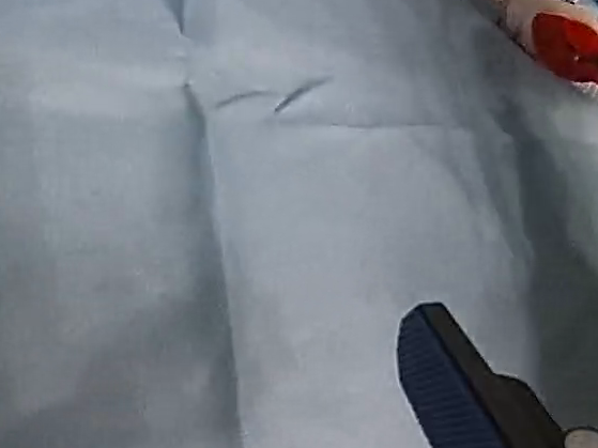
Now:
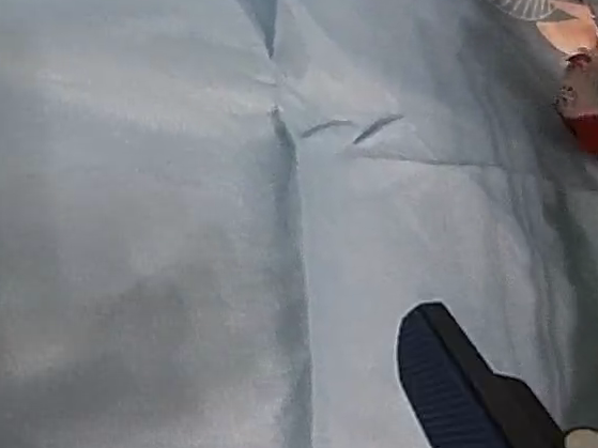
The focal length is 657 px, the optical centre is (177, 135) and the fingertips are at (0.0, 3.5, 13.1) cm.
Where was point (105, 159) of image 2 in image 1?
[19, 147]
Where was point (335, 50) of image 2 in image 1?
[253, 20]
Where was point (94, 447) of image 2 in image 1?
[33, 442]
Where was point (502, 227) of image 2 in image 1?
[449, 185]
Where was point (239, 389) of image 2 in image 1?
[162, 372]
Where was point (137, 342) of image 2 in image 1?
[61, 330]
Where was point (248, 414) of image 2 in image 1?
[175, 397]
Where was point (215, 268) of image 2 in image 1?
[130, 247]
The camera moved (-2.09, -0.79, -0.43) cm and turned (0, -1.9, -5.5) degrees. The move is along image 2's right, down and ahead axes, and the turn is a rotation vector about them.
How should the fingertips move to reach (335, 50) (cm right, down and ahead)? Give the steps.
Same point in image 1: (253, 20)
Lens distortion: small
Without the rotation = (253, 20) rotated by (0, 1.9, 5.5) degrees = (286, 28)
Parallax in x = 286 - 335 = -49 px
Pixels from centre = 286 - 177 = 109 px
Depth = (focal length · move right - pixels from centre · move ahead) / parallax = (657 · (-2.09) - 109 · (-0.43)) / (-49) = (-1373.13 - (-46.87)) / (-49) = -1326.26 / (-49) = 27.1 cm
Right of the camera ≈ 6.6 cm
Down from the camera ≈ -3.6 cm
From the fingertips = (right, down, depth) - fingertips = (6.6, -3.6, 27.1) - (0.0, 3.5, 13.1) = (6.6, -7.1, 14.0) cm
Would the fingertips close on that exact spot? no
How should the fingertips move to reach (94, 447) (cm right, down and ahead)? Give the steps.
Same point in image 1: (33, 442)
Lens distortion: too large to triangulate
Depth by eye ≈ 15.0 cm
Right of the camera ≈ -2.1 cm
Down from the camera ≈ 7.8 cm
From the fingertips = (right, down, depth) - fingertips = (-2.1, 7.8, 15.0) - (0.0, 3.5, 13.1) = (-2.1, 4.3, 1.9) cm
Would the fingertips close on that exact spot? no
